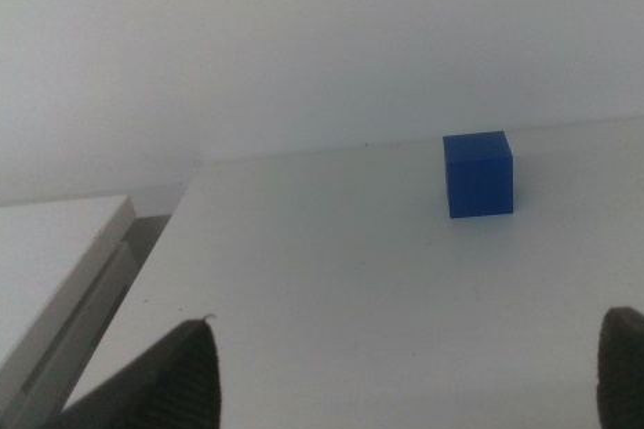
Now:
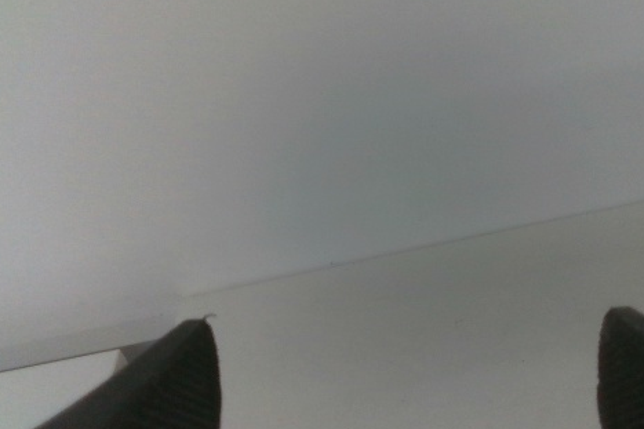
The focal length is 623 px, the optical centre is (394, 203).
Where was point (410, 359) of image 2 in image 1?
[437, 219]
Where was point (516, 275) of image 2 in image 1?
[568, 161]
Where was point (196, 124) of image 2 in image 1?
out of view
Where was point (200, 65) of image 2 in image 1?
out of view
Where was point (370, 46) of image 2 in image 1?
out of view
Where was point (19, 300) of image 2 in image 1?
[33, 144]
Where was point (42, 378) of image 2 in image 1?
[38, 217]
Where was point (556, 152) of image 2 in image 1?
[626, 36]
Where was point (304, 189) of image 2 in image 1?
[343, 47]
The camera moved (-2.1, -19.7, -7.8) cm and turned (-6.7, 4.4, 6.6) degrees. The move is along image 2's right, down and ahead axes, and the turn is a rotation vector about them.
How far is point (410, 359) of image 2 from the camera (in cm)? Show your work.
In image 1: (437, 219)
Lens distortion: small
With the camera's turn undone = (437, 219) rotated by (6.7, -4.4, -6.6) degrees = (387, 144)
Parallax in y = 144 - 359 = -215 px
Pixels from centre = 144 - 203 = -59 px
Depth = (focal length · move down - pixels from centre · move ahead) / parallax = (623 · (-19.7) - (-59) · (-7.8)) / (-215) = (-12273.1 - 460.2) / (-215) = -12733.3 / (-215) = 59.2 cm
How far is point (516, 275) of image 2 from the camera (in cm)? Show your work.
In image 1: (568, 161)
Lens distortion: small
With the camera's turn undone = (568, 161) rotated by (6.7, -4.4, -6.6) degrees = (510, 71)
Parallax in y = 71 - 275 = -204 px
Pixels from centre = 71 - 203 = -132 px
Depth = (focal length · move down - pixels from centre · move ahead) / parallax = (623 · (-19.7) - (-132) · (-7.8)) / (-204) = (-12273.1 - 1029.6) / (-204) = -13302.7 / (-204) = 65.2 cm
